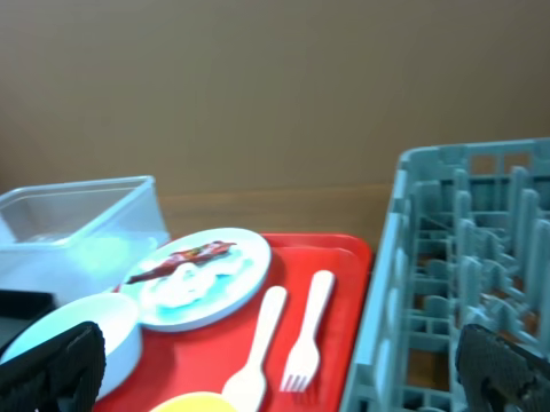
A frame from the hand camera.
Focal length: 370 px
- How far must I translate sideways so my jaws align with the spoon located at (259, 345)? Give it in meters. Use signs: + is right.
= -0.020
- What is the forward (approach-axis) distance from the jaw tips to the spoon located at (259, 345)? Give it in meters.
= 0.184
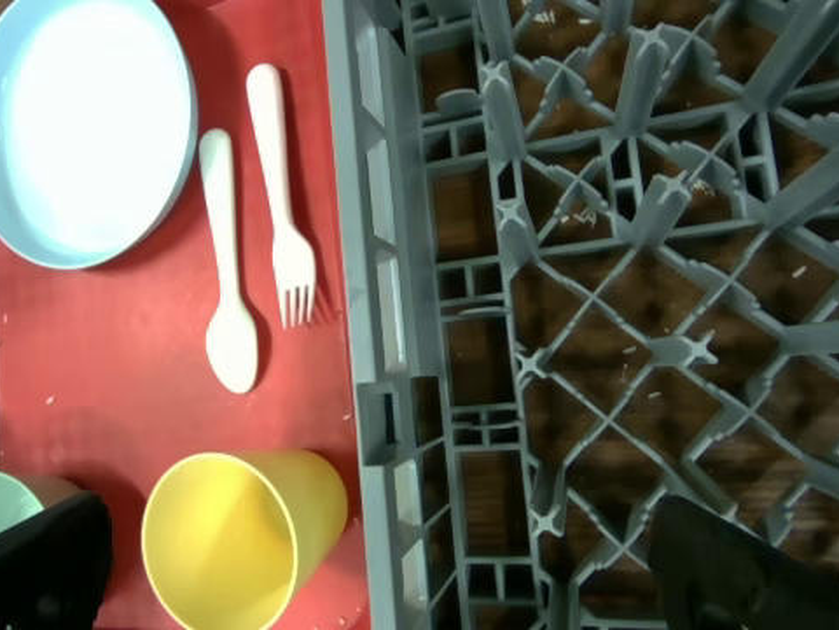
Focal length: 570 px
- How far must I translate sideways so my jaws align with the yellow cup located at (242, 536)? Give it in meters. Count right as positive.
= -0.073
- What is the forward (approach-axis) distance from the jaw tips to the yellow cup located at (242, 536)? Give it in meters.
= 0.150
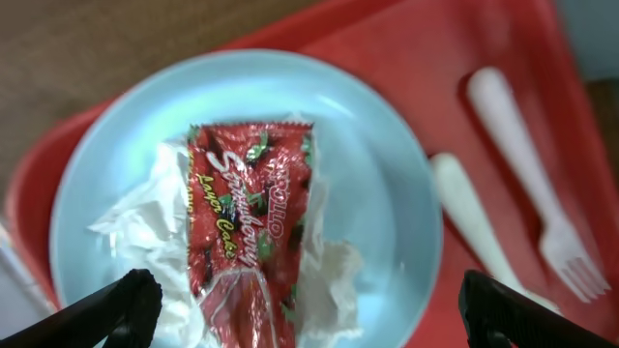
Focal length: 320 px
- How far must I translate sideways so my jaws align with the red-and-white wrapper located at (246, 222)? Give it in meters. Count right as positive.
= -0.027
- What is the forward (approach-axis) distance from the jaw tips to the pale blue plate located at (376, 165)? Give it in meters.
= 0.085
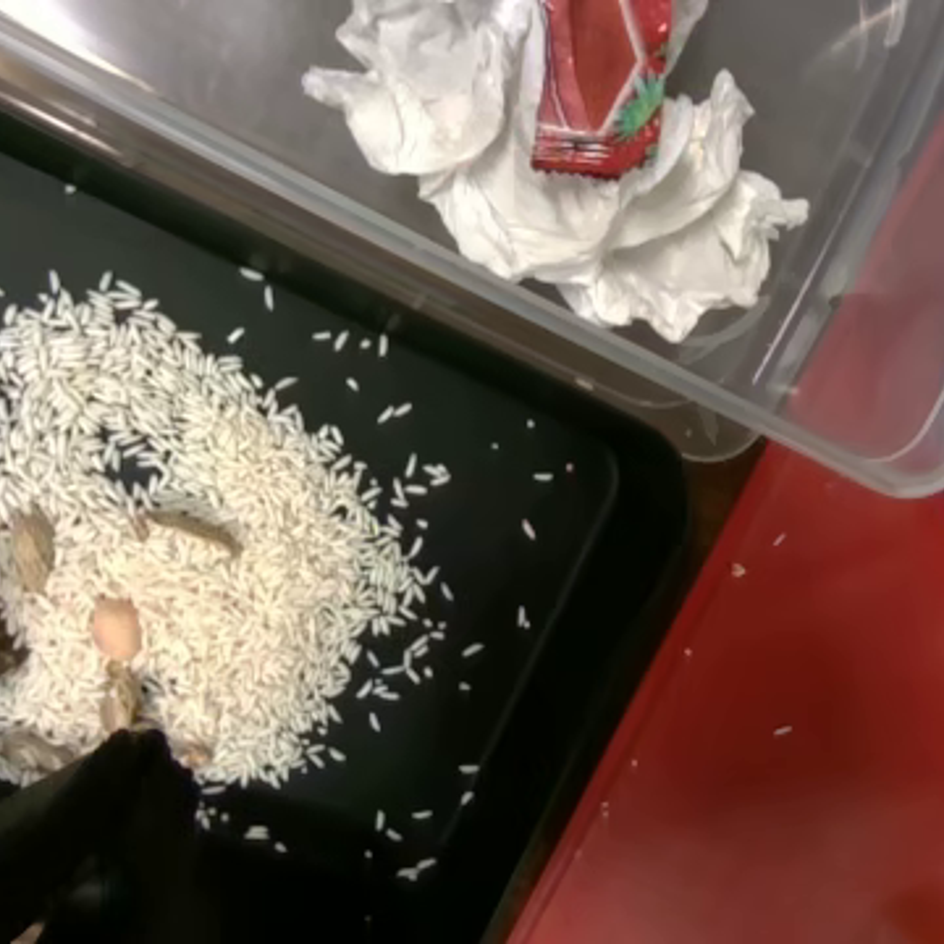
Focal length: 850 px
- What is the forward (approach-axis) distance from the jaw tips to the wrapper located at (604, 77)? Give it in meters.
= 0.161
